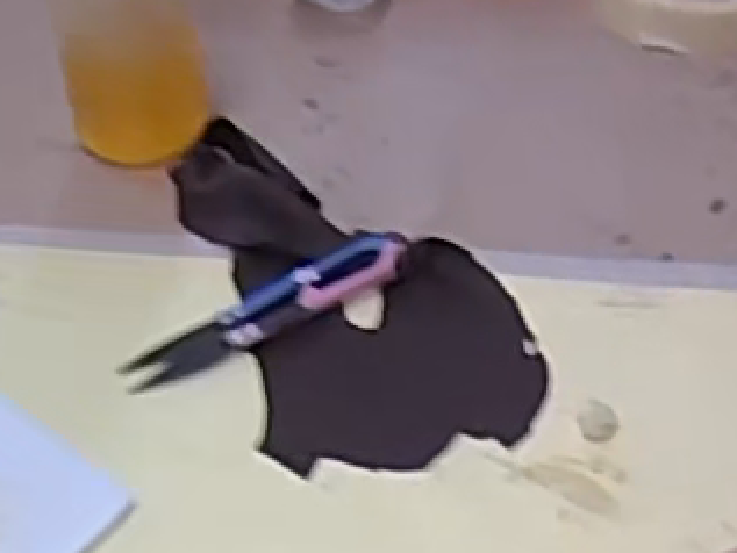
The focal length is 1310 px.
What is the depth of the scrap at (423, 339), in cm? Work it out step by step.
Edges: (171, 174), (547, 381)
Real size ≈ 14.6 cm
Size in the image = √((547 - 171)² + (381 - 174)²) = 429 px
Depth = focal length · real size / size in the image = 1310 · 14.6 / 429 = 44.6 cm
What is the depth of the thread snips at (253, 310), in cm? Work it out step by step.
Edges: (123, 374), (402, 234)
Real size ≈ 10.3 cm
Size in the image = √((402 - 123)² + (374 - 234)²) = 312 px
Depth = focal length · real size / size in the image = 1310 · 10.3 / 312 = 43.2 cm
